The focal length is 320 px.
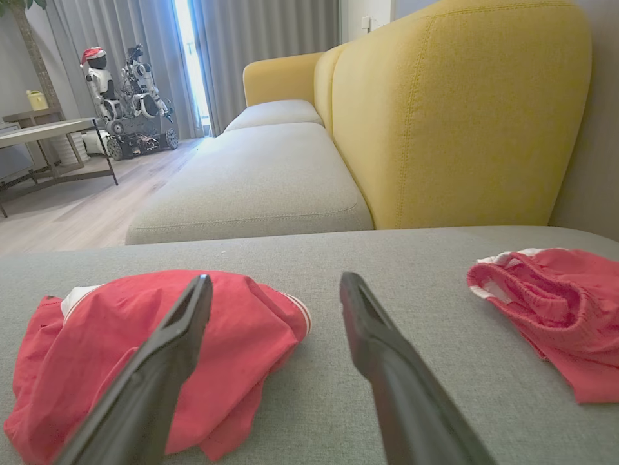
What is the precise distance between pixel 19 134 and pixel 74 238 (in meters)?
1.024

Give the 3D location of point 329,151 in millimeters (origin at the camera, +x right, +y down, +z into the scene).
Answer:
(62, -260, 1066)

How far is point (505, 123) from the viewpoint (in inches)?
21.59

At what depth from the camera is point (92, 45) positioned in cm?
324.2

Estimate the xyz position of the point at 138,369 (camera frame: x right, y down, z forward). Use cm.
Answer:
(-3.8, 3.0, 6.4)

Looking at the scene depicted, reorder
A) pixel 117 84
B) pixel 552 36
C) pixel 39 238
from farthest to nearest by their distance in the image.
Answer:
pixel 117 84 > pixel 39 238 > pixel 552 36

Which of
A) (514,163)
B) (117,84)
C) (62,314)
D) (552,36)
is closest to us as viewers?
(62,314)

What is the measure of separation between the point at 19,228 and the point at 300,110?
1.797 meters

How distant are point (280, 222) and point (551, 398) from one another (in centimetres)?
51.4

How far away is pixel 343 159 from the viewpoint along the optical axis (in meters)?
1.125

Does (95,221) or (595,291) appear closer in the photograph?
(595,291)

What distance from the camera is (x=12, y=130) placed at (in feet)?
7.090

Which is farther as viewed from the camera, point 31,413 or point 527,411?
point 527,411

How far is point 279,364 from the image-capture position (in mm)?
227

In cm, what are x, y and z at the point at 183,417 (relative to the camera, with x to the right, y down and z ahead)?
(-7.6, 11.2, 17.7)

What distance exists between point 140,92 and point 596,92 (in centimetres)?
353.6

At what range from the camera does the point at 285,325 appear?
219 millimetres

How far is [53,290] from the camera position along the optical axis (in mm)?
379

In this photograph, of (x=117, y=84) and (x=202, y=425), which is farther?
(x=117, y=84)

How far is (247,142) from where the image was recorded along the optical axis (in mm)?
1204

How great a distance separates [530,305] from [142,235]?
2.218 ft

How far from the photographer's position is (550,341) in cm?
24.7

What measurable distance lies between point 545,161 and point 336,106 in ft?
3.013
